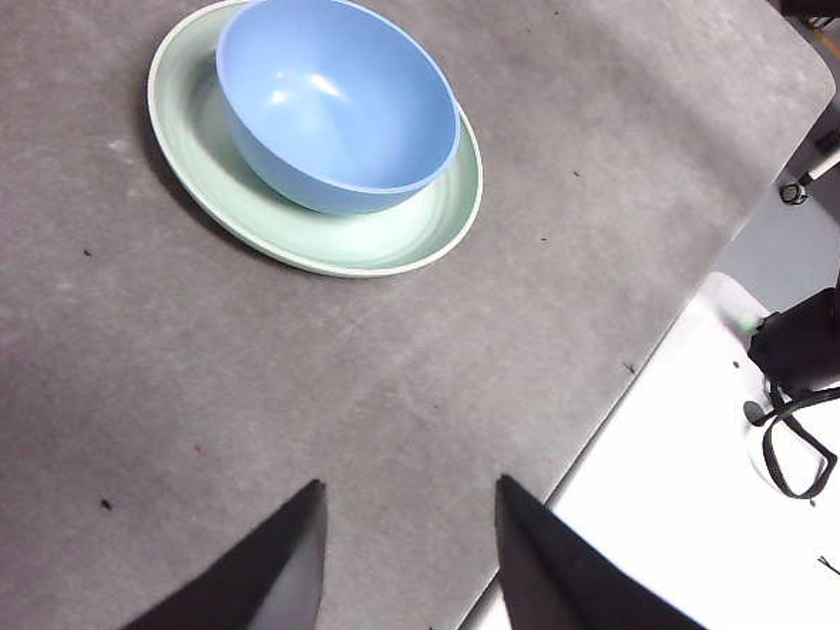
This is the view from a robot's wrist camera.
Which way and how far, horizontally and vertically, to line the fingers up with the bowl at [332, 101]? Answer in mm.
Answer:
left: 52, then up: 70
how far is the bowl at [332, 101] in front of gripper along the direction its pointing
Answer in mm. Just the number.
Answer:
334
